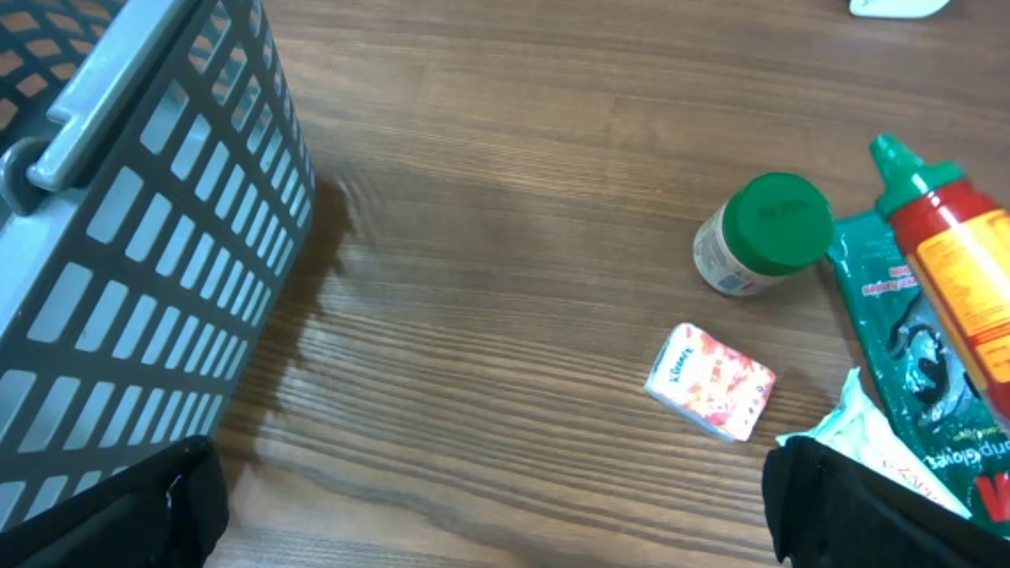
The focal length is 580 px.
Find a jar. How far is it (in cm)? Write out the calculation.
Position in the image: (761, 239)
Opposite edges: (708, 283), (818, 192)
Size in the image = √((818 − 708)² + (283 − 192)²) = 143 px
Real size ≈ 9.8 cm
Distance = focal length × real size / size in the image = 580 × 9.8 / 143 = 39.7 cm
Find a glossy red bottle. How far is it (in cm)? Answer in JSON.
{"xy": [989, 272], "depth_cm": 25.4}
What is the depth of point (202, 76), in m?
0.218
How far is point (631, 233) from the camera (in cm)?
45.4
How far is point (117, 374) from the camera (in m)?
0.227
